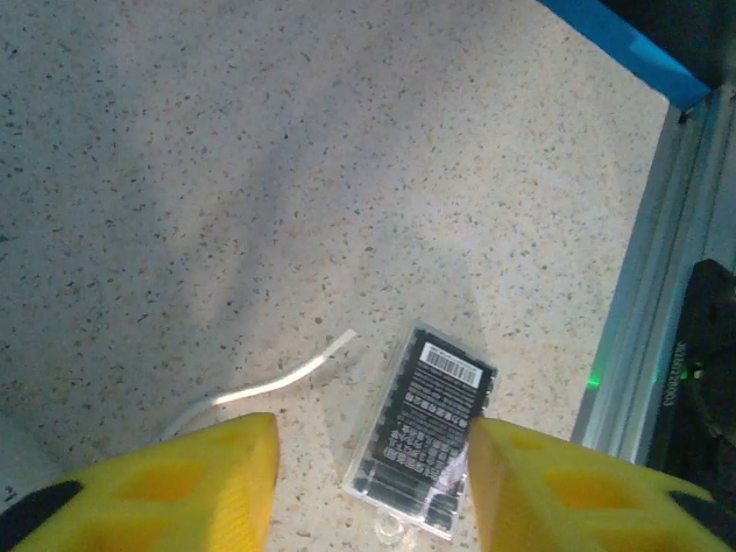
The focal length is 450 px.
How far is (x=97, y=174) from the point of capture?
0.718 feet

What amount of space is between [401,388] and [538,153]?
0.20 m

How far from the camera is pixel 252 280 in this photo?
0.23 m

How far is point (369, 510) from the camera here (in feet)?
0.68

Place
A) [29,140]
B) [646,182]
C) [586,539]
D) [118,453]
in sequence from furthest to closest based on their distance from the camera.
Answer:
[646,182] > [29,140] > [118,453] > [586,539]

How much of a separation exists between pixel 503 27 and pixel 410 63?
0.10 m

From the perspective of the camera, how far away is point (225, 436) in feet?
0.26

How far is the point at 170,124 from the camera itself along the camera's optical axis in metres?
0.24

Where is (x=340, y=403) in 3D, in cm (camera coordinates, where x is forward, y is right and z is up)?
(21.9, -1.3, -6.2)

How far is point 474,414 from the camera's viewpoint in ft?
0.74

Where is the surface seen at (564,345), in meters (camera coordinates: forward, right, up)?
(0.271, 0.118, -0.042)

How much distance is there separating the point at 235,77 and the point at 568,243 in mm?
233

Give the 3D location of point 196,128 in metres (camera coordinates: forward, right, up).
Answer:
(0.244, -0.093, 0.080)

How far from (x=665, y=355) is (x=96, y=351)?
0.33 metres

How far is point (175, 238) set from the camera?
221mm

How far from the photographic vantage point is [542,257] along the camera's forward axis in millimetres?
288

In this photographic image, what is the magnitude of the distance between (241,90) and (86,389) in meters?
0.18

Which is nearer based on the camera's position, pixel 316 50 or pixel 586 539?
pixel 586 539

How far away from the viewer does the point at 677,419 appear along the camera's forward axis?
27.2 cm

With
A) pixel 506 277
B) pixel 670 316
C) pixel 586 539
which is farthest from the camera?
pixel 670 316

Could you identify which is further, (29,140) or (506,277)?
(506,277)

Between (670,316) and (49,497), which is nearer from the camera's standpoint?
(49,497)

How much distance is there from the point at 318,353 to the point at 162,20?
0.695 feet
